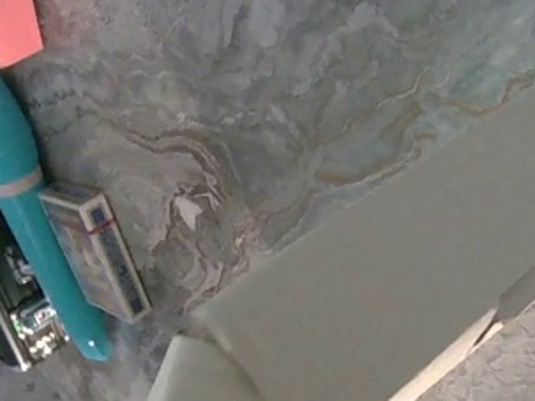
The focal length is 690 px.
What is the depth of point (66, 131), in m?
0.410
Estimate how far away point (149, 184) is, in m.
0.370
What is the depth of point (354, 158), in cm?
24.6
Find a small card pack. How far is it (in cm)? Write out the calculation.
Position in the image: (97, 258)
Opposite edges: (67, 183), (126, 321)
Apparent size = sqrt((126 - 67)**2 + (321 - 183)**2) = 150 px
True size ~ 9.6 cm
Distance = focal length * true size / apparent size = 690 * 9.6 / 150 = 44.2 cm
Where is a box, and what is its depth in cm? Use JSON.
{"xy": [424, 258], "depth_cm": 11.0}
